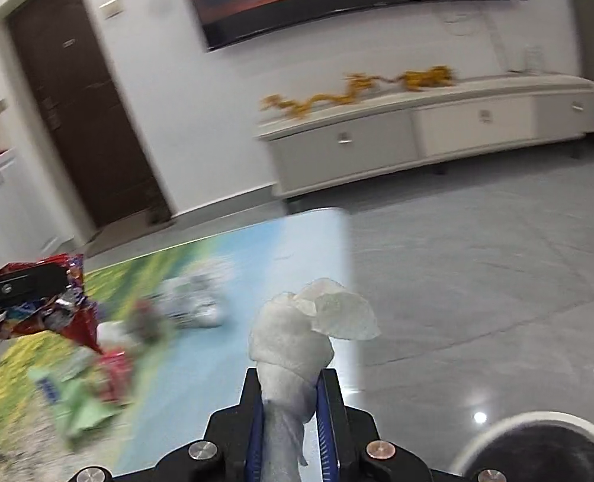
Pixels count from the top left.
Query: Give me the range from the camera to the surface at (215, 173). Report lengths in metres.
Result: 1.81 meters
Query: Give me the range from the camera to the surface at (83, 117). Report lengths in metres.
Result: 2.20 meters
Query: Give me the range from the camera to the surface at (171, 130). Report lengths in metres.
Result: 1.69 meters
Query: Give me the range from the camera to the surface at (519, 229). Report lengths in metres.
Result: 1.09 meters
